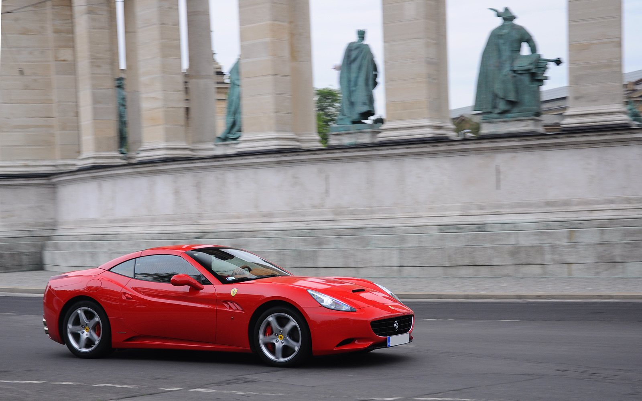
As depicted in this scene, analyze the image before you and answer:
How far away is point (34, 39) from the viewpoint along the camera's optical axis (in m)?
29.0

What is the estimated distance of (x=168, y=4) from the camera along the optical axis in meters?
24.9

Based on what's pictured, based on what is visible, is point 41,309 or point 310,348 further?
point 41,309

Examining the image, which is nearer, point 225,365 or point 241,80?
point 225,365

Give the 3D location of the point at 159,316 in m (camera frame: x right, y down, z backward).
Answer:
(-1.84, 1.32, -8.73)

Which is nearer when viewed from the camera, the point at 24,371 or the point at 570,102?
the point at 24,371

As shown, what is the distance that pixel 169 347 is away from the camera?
8.70m

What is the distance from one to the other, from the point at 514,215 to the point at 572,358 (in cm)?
1061

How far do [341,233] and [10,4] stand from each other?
1710cm

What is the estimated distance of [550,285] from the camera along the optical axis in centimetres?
1589

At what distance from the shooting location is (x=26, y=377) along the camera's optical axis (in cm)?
810

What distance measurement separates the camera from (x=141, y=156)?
2506cm

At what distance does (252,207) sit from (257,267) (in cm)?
1296

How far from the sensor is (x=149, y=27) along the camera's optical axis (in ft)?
81.8

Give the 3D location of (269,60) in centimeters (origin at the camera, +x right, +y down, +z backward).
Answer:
(-150, -410, -2244)

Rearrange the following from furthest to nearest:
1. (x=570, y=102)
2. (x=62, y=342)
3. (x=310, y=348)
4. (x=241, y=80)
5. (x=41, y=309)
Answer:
1. (x=241, y=80)
2. (x=570, y=102)
3. (x=41, y=309)
4. (x=62, y=342)
5. (x=310, y=348)

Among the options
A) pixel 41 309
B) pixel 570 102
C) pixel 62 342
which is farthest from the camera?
pixel 570 102

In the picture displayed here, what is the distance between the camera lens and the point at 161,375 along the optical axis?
795 centimetres

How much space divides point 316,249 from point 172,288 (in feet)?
38.4

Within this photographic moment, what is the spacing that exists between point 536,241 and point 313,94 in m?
9.27

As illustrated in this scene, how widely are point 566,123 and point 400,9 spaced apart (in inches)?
213

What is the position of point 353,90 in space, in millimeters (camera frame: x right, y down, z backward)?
(949, -3218, -22500)

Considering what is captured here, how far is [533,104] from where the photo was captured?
19.3 m
